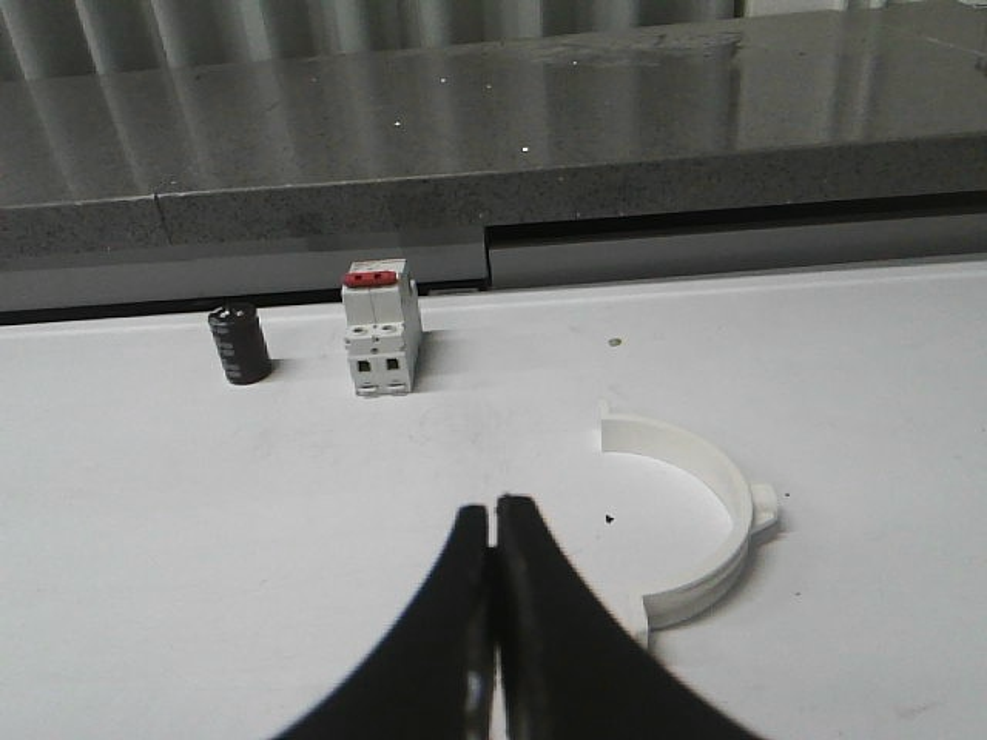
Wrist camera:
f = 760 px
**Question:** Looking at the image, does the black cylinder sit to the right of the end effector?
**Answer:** No

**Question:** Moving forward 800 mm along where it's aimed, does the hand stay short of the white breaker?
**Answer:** No

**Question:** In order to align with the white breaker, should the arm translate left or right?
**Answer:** left

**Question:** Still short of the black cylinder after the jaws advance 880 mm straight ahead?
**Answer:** No

